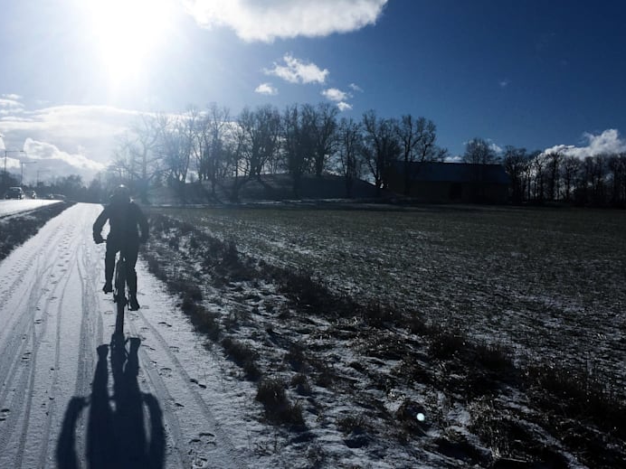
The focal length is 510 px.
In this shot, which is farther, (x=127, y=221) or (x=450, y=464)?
(x=127, y=221)

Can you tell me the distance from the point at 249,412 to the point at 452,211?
6472 cm

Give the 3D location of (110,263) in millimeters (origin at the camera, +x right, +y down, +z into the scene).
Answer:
(-3119, 447, 7779)

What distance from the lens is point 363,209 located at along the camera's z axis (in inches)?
2677

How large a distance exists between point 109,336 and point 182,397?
8.08ft

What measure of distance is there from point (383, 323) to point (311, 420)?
393 cm

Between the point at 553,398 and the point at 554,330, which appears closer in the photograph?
the point at 553,398

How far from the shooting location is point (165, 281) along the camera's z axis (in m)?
11.4

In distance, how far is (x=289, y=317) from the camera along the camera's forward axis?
8.52 metres

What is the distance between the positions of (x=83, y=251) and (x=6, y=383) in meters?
11.9

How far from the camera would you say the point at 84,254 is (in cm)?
1529

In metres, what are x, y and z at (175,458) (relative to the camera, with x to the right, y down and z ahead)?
(-0.99, 1.62, 3.66)

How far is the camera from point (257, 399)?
482 cm

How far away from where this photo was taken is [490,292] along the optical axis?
11871mm

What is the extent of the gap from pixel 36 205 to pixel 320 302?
147 feet

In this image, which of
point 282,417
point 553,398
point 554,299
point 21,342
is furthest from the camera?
point 554,299

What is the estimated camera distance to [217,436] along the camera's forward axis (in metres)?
4.05

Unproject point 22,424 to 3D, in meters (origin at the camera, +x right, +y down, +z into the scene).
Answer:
(-2.35, 1.54, 4.06)

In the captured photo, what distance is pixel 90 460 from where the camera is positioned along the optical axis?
140 inches

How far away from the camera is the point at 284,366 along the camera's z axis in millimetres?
5902

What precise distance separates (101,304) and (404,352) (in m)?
5.24

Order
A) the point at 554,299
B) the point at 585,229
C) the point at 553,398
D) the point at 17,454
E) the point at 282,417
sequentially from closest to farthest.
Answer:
the point at 17,454 → the point at 282,417 → the point at 553,398 → the point at 554,299 → the point at 585,229

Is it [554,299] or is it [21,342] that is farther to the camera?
[554,299]
